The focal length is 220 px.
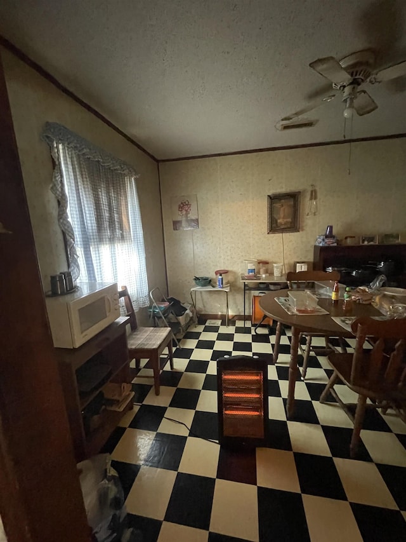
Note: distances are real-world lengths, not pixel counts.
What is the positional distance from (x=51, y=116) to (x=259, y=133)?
2.03 m

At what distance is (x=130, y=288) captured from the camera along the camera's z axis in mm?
2355

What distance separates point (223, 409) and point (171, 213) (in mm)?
2709

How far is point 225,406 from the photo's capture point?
4.36 ft

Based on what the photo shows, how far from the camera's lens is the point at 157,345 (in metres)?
1.87

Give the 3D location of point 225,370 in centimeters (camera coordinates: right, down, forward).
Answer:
(13, 59, 129)

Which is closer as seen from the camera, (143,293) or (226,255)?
(143,293)

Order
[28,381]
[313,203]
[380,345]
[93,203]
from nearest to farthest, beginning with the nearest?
1. [28,381]
2. [380,345]
3. [93,203]
4. [313,203]

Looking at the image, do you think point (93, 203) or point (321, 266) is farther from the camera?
point (321, 266)

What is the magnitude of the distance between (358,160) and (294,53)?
81.5 inches

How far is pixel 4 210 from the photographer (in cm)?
40

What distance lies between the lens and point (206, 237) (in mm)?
3314

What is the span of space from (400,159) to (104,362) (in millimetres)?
3973

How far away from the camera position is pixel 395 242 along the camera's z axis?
2.80 m

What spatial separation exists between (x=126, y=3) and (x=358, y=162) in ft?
9.84

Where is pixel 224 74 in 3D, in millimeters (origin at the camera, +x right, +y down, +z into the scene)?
(147, -1357, 1503)

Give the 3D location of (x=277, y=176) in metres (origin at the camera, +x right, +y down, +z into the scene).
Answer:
(1.03, -1.30, 3.02)

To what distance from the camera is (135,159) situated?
2604 millimetres

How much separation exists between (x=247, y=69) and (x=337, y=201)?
2.17 meters

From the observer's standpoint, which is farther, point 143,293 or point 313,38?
point 143,293

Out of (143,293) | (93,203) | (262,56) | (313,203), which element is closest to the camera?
(262,56)

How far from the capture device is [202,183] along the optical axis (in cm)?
319

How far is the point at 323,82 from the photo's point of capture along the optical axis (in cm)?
162
